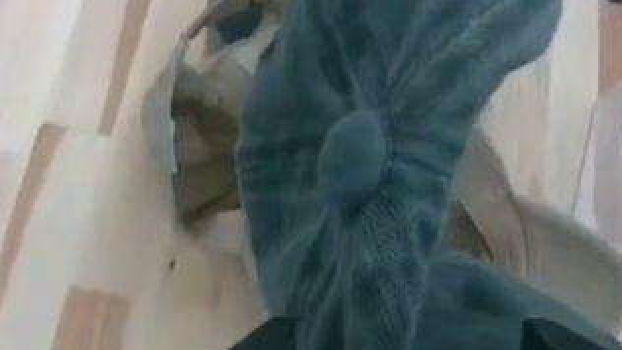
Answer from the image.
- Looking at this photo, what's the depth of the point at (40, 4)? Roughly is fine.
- 45 cm.
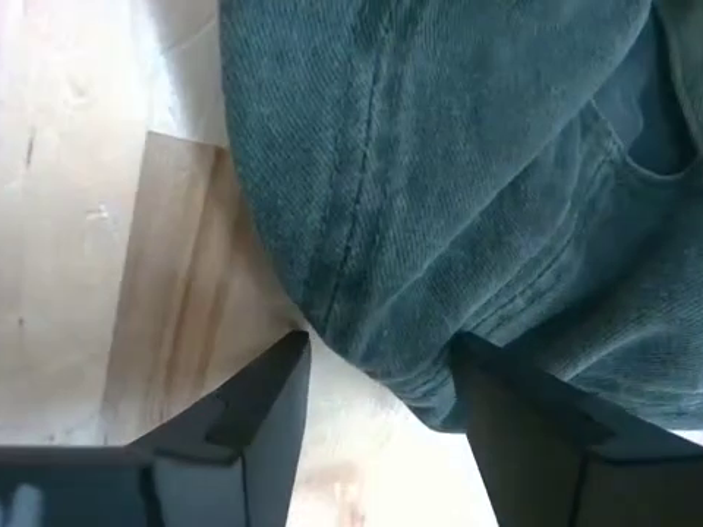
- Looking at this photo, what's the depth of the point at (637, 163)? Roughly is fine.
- 12 cm.
